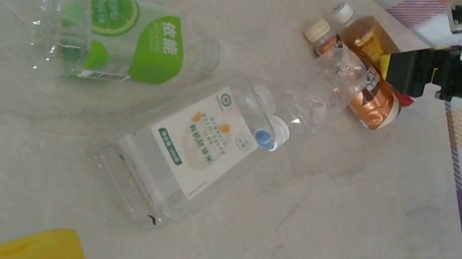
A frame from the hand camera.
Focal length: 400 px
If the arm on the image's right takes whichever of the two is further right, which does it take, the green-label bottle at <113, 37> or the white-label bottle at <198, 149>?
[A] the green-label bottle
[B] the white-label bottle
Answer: B
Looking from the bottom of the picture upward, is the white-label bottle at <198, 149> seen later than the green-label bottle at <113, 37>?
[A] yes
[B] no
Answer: B
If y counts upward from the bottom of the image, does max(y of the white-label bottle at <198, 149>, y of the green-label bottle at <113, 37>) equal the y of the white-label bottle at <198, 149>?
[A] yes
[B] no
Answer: B
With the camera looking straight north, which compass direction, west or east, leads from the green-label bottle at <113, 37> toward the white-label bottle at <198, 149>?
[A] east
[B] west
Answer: A
